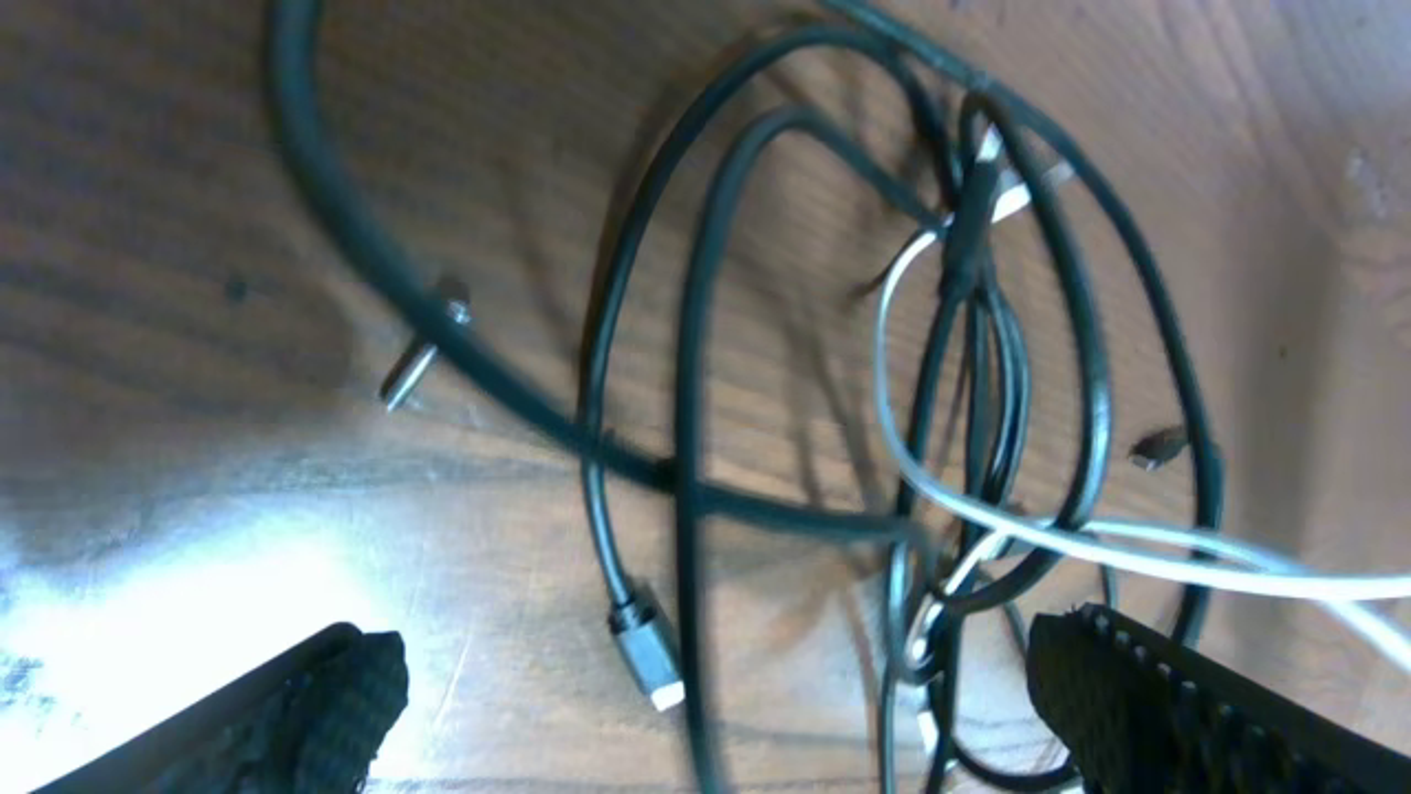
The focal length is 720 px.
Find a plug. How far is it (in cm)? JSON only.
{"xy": [644, 631], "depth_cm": 16.6}
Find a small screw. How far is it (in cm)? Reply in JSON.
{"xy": [408, 371], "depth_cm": 12.9}
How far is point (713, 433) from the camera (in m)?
0.172
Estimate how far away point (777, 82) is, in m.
0.159
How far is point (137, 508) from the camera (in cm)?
11.1
